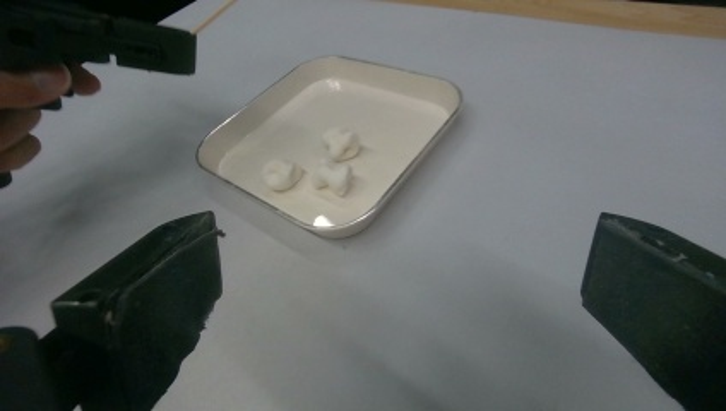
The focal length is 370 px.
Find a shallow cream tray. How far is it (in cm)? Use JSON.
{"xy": [396, 105], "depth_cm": 28.3}
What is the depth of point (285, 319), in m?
0.187
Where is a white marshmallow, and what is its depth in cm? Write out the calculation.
Pixel: (281, 170)
Opposite edges: (264, 166), (296, 183)
Size in pixels = sqrt((296 - 264)^2 + (183 - 166)^2) = 36 px
Physical size ≈ 2.4 cm
Distance = focal length * physical size / size in pixels = 370 * 2.4 / 36 = 24.7 cm
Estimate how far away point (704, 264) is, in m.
0.064
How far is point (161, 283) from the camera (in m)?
0.065
